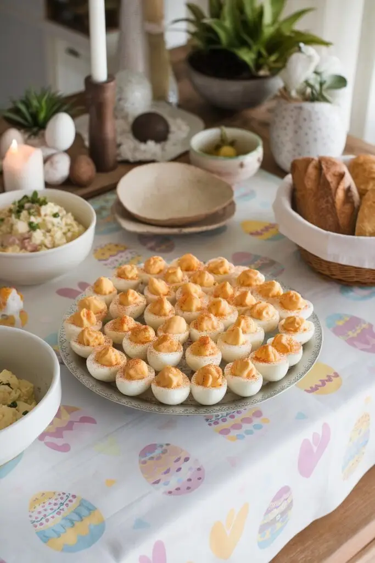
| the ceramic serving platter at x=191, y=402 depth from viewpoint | 1.4 m |
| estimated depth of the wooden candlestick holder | 1.9 m |
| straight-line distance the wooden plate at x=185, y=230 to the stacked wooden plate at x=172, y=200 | 0.1 m |
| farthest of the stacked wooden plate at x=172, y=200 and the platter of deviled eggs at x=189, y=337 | the stacked wooden plate |
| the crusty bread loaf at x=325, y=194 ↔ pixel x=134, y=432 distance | 0.5 m |
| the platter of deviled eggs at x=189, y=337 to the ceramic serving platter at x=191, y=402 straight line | 0.1 m |
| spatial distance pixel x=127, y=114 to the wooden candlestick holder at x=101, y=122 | 0.1 m |
